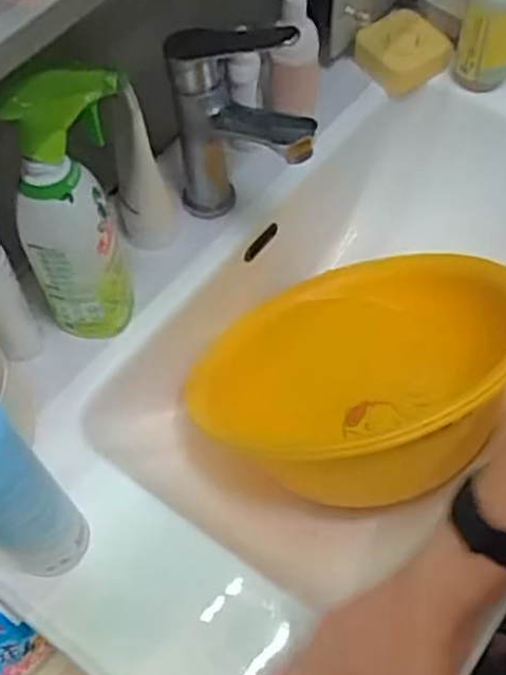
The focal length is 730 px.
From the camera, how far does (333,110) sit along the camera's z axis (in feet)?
2.79

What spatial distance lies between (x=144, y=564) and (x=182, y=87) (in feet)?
1.26

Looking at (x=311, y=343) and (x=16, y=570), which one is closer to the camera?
(x=16, y=570)

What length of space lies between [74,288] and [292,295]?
27.7 cm

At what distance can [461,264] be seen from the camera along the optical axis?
2.373 feet

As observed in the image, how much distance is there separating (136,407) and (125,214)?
0.18 metres

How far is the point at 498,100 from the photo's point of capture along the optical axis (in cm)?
84.6

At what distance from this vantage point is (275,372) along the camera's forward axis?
0.79 metres

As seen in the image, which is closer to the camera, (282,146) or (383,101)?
(282,146)

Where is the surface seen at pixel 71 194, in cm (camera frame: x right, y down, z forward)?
(-13.0, -10.0, 54.0)

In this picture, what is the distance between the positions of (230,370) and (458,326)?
243 millimetres

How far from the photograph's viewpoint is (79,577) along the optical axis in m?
0.54

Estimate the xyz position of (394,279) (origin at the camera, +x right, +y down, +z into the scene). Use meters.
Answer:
(0.147, -0.059, 0.772)

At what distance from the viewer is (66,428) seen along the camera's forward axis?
1.993ft

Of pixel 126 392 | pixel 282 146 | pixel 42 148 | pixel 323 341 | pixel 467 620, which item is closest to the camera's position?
pixel 467 620

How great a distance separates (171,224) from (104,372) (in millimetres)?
156

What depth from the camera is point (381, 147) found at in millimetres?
881

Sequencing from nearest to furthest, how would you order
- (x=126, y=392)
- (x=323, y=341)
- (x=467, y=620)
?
1. (x=467, y=620)
2. (x=126, y=392)
3. (x=323, y=341)

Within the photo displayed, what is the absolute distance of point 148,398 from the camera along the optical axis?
2.346 ft

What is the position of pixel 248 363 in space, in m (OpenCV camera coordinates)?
(-0.005, 0.030, 0.795)

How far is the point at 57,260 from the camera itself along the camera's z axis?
57.4 cm

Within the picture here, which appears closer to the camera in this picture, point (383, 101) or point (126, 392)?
point (126, 392)

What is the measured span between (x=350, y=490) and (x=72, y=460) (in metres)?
0.24
